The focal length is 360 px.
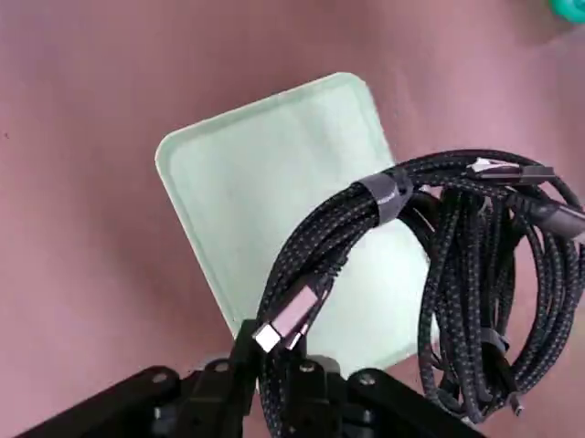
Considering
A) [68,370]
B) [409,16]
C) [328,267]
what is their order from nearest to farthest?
[328,267]
[68,370]
[409,16]

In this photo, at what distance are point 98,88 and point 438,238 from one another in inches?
15.10

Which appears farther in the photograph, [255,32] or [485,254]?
[255,32]

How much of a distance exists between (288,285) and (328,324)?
0.339m

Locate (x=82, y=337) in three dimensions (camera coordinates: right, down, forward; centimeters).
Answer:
(-24.4, 13.1, 40.5)

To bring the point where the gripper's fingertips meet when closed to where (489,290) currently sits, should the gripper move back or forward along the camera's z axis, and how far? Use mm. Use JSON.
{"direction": "forward", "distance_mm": 22}

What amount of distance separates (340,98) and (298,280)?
0.346 meters

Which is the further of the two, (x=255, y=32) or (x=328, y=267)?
(x=255, y=32)

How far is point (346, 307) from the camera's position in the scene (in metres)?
0.467

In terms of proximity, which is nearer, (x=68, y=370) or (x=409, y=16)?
(x=68, y=370)

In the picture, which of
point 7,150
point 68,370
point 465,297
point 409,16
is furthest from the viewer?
point 409,16

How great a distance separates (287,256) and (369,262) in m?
0.332

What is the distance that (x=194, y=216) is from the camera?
1.365 feet

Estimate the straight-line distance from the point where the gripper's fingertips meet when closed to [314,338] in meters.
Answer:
0.324

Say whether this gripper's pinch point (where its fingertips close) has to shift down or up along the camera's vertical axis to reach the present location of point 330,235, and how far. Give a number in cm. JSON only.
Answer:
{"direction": "up", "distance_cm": 4.6}

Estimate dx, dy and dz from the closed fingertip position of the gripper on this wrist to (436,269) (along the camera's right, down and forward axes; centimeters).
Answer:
(7.7, -2.9, 1.4)

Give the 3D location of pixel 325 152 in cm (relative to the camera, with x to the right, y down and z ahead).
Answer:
(3.9, -8.8, 44.0)

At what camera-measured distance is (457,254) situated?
171 mm

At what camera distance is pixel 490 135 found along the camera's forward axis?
484 mm

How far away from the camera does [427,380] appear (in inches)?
6.78

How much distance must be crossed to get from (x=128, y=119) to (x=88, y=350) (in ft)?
0.887

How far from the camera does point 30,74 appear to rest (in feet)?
1.200

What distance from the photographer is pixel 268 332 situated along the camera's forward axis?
134 mm

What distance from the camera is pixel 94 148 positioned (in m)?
0.386

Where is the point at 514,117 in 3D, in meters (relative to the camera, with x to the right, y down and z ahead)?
(0.306, -0.149, 0.488)

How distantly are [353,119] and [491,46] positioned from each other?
0.722 feet

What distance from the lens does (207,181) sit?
0.415 meters
